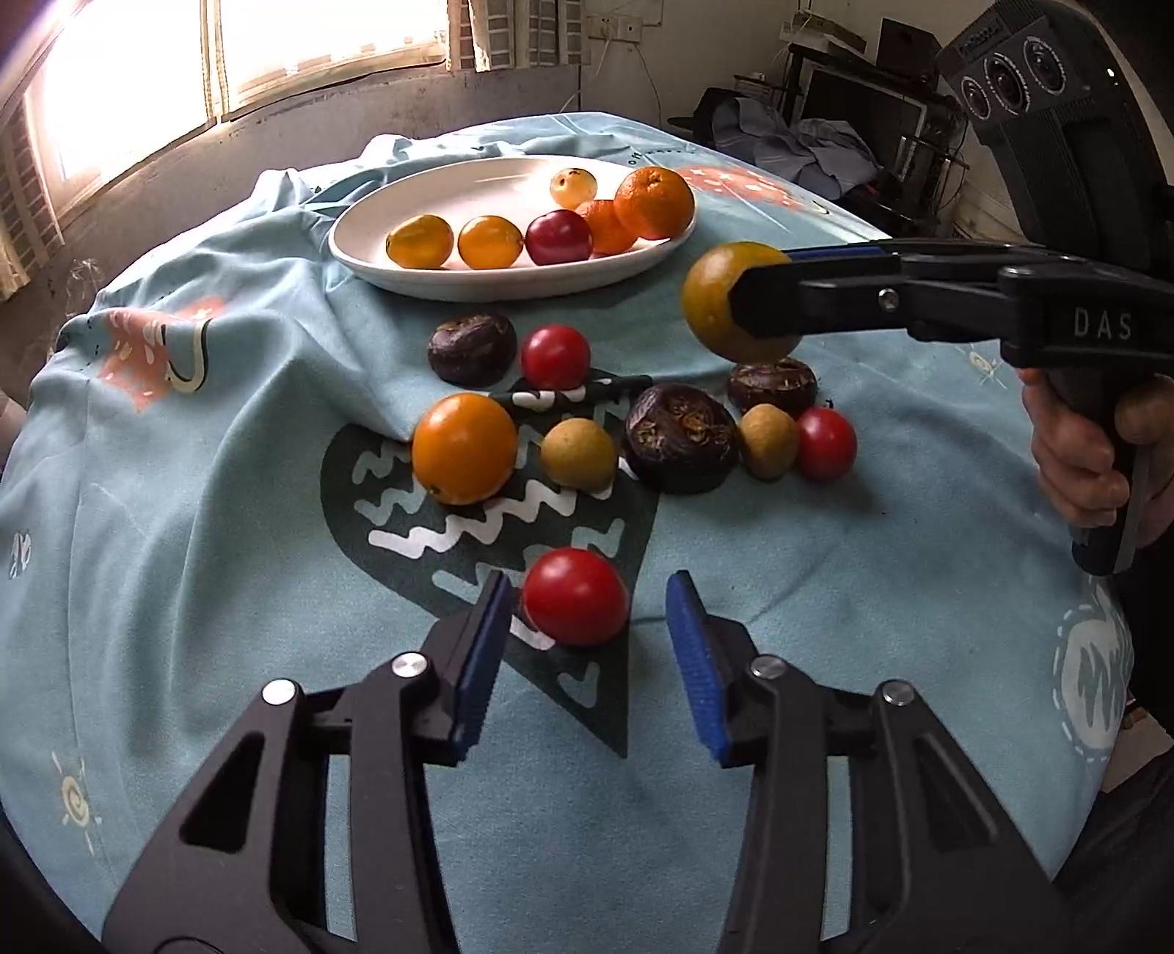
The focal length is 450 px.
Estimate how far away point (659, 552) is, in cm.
15.5
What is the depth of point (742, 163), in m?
0.49
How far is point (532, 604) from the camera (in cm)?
12.5
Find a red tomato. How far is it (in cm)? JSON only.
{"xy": [572, 594], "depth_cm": 12.1}
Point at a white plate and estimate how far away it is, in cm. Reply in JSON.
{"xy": [511, 190], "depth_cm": 34.5}
